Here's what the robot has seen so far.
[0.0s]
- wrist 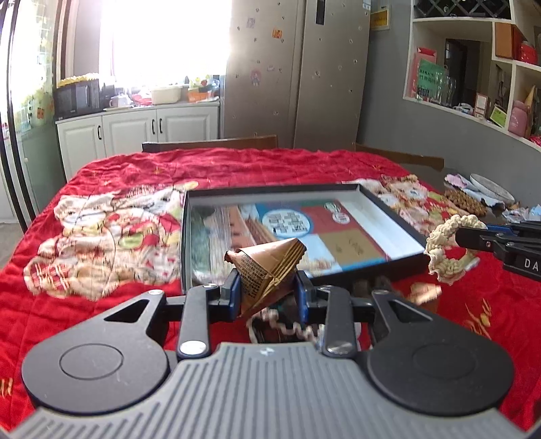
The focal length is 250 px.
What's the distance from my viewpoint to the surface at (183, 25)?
1637 mm.
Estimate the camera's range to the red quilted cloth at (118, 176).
502 mm.
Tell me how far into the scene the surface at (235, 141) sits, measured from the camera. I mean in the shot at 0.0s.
817 mm.
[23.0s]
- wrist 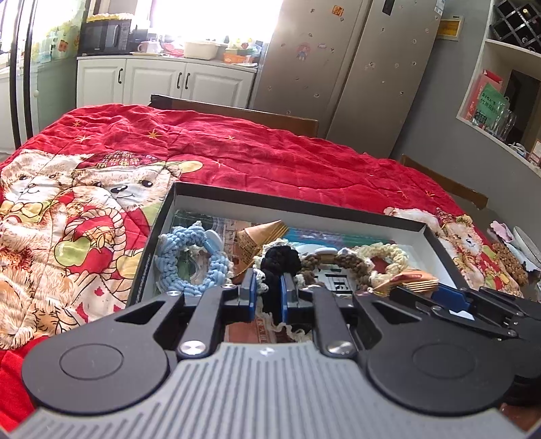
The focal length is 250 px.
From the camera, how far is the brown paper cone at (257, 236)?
188 mm.
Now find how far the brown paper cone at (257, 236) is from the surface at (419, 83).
1560 mm.
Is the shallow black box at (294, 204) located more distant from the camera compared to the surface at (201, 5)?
Nope.
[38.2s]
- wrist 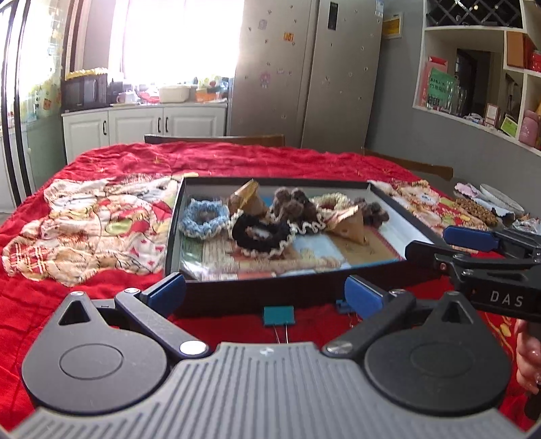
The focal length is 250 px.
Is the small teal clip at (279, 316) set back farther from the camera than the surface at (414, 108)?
Nope.
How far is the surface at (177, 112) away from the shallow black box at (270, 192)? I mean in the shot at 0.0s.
1529 mm.
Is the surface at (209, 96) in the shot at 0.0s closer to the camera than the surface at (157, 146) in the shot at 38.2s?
Nope.
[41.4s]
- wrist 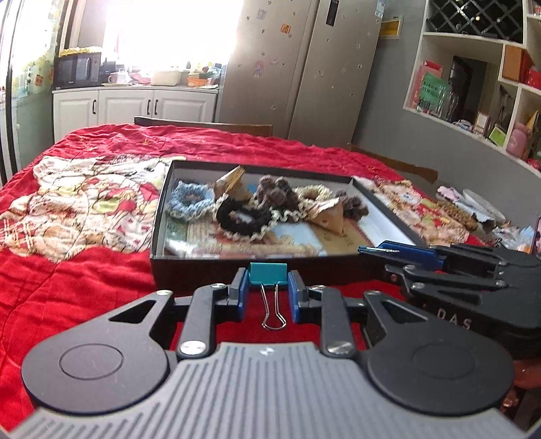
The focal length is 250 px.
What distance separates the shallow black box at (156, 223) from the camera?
218 mm.
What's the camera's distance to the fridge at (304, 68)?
1306 mm.
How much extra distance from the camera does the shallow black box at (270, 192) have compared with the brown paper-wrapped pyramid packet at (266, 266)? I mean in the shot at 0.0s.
285 mm.
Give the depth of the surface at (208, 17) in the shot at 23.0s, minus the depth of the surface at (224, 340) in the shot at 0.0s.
1302 mm.
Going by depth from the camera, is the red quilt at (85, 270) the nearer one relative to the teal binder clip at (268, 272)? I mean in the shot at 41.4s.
Nope.
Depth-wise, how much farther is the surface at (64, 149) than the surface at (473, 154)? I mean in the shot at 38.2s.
737 mm.
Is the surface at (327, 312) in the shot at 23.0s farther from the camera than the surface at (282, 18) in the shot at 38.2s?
Nope.
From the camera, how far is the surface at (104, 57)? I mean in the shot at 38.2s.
1524 mm.
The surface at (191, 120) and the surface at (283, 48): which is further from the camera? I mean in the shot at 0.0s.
The surface at (191, 120).
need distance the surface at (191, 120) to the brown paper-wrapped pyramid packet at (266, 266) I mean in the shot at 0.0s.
1774 mm.
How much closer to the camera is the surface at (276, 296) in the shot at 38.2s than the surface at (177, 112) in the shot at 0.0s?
1421 mm.
